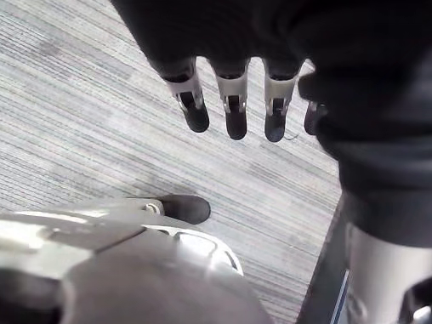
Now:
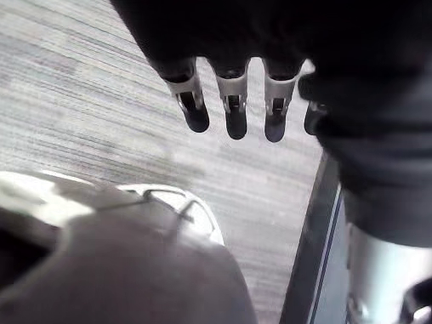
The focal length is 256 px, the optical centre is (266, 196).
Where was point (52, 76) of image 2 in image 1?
[107, 81]
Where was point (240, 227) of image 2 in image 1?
[258, 246]
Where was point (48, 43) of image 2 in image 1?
[109, 51]
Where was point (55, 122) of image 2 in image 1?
[102, 121]
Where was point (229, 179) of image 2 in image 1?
[254, 197]
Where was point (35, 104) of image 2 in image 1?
[86, 102]
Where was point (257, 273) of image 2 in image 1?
[269, 296]
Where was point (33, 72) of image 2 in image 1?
[90, 74]
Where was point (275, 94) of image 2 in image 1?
on the gripper
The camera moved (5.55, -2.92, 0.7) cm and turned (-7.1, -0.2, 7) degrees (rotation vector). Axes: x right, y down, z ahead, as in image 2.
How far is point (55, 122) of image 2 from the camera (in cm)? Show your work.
In image 1: (102, 121)
Lens distortion: small
Corrected for the turn = (102, 121) rotated by (7.1, 0.2, -7) degrees = (86, 107)
Parallax in x = 86 - 55 = 31 px
Pixels from centre = 86 - 266 = -180 px
Depth = (focal length * move right - pixels from centre * move ahead) / parallax = (256 * 5.55 - (-180) * 0.7) / 31 = (1420.8 - (-126)) / 31 = 1546.8 / 31 = 49.9 cm
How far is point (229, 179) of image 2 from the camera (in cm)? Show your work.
In image 1: (254, 197)
Lens distortion: small
Corrected for the turn = (254, 197) rotated by (7.1, 0.2, -7) degrees = (253, 167)
Parallax in x = 253 - 229 = 24 px
Pixels from centre = 253 - 266 = -13 px
Depth = (focal length * move right - pixels from centre * move ahead) / parallax = (256 * 5.55 - (-13) * 0.7) / 24 = (1420.8 - (-9.1)) / 24 = 1429.9 / 24 = 59.6 cm
